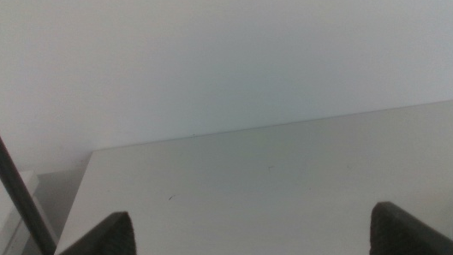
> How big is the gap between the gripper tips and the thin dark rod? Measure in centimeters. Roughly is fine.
41
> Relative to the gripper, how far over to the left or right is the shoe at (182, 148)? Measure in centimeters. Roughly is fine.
not in frame
